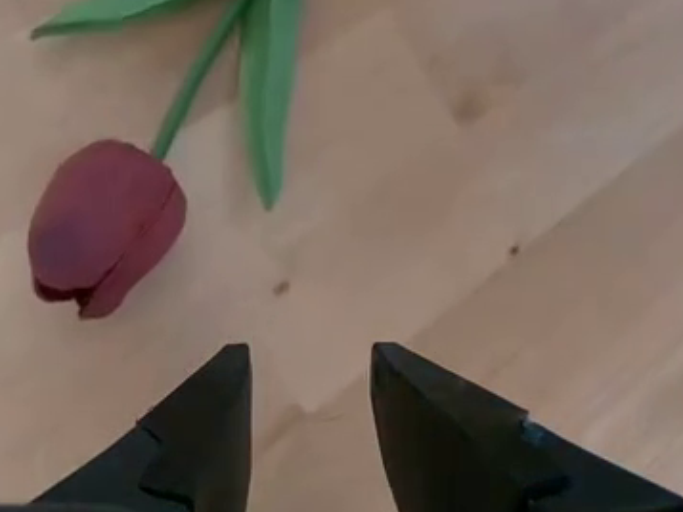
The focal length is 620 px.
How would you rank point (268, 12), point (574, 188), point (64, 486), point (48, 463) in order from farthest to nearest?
point (574, 188) > point (268, 12) > point (48, 463) > point (64, 486)

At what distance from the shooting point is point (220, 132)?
184mm

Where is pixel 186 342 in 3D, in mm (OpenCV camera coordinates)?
(-45, 25, 176)

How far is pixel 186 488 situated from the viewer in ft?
0.192

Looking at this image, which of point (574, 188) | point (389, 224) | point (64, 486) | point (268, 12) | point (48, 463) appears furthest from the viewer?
point (574, 188)

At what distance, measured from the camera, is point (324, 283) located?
195 mm

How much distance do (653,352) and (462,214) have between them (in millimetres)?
94

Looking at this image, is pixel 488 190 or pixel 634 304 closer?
pixel 488 190

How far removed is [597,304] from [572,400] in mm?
36

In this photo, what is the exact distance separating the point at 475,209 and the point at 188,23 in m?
0.111

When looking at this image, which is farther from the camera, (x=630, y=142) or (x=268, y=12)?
(x=630, y=142)

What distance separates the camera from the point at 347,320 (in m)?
0.197

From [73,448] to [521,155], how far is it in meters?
0.175

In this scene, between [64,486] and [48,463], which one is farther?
[48,463]

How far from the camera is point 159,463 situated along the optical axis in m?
0.063

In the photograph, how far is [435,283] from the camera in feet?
0.692

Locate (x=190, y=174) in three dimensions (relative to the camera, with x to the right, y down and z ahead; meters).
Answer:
(-0.045, -0.024, 0.180)

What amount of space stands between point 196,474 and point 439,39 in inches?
7.46

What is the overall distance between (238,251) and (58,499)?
0.430 feet

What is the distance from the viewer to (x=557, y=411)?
0.747 feet

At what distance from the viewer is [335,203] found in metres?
0.198

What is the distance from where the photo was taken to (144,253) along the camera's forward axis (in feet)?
0.486

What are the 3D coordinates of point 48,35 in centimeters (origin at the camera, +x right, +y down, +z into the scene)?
(-8.2, -6.2, 16.4)
